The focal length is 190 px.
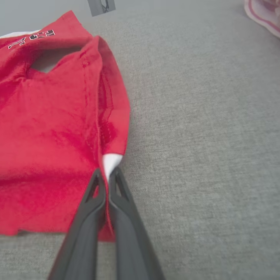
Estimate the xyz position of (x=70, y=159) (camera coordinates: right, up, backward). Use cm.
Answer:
(-4.3, -1.2, -11.6)

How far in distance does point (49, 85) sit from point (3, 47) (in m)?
0.133

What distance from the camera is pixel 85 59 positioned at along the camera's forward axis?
0.148 meters

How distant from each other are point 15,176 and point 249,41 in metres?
0.210

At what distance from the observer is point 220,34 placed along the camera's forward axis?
19.4 cm

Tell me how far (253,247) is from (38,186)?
0.117 meters

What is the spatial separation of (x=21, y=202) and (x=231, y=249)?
11.6 centimetres

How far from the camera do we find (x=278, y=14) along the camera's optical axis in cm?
18.5

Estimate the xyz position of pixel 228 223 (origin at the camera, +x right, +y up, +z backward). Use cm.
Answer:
(4.1, -4.0, -9.6)

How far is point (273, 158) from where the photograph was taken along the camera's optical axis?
4.46 inches

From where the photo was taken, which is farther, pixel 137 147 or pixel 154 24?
pixel 154 24

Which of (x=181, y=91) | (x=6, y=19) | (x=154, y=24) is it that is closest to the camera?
(x=181, y=91)

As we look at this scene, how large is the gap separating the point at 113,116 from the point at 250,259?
0.337ft

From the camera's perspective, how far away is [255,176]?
108 millimetres

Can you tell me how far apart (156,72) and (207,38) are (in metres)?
0.064

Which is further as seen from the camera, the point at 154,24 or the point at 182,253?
the point at 154,24

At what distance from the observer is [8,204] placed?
10.7cm

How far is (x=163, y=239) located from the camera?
0.307 ft

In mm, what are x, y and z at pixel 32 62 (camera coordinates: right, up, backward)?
(-112, 82, -192)

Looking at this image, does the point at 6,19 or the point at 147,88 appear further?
the point at 6,19

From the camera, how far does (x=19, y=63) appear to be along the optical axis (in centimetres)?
18.3

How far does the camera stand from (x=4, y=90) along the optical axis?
0.161 metres

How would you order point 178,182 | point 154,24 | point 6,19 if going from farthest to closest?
point 6,19
point 154,24
point 178,182
